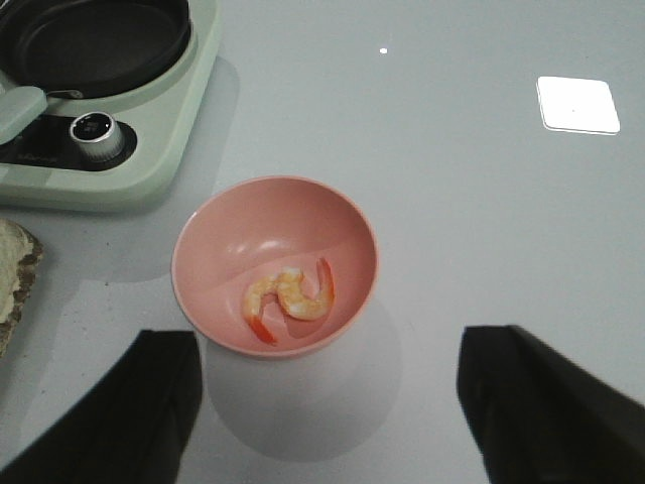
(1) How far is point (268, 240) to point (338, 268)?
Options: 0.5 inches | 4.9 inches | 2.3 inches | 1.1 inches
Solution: 2.3 inches
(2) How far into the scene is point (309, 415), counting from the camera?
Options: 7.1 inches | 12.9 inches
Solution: 12.9 inches
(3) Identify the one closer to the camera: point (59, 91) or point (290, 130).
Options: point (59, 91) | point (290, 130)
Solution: point (59, 91)
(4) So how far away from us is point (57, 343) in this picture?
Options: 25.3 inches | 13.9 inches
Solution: 13.9 inches
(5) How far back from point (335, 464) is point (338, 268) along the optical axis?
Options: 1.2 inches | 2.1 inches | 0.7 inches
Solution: 2.1 inches
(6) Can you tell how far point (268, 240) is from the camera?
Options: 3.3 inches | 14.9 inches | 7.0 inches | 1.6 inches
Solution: 14.9 inches
